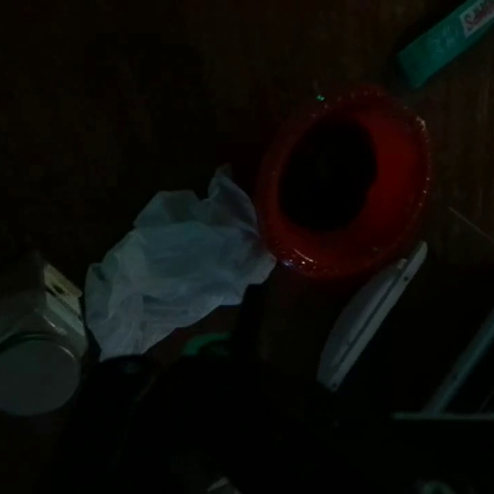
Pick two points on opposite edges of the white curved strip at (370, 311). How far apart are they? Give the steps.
Physical size: about 3.5 cm
Endpoints: (351, 299), (383, 320)
Apparent size = sqrt((383 - 351)^2 + (320 - 299)^2) = 38 px
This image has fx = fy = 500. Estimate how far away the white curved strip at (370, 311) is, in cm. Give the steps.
Distance from the camera = focal length * physical size / apparent size = 500 * 3.5 / 38 = 46.1 cm
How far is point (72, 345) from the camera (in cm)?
26.2
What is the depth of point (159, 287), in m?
0.369
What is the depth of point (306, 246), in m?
0.386
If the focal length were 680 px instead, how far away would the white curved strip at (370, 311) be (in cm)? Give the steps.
Distance from the camera = focal length * physical size / apparent size = 680 * 3.5 / 38 = 62.6 cm
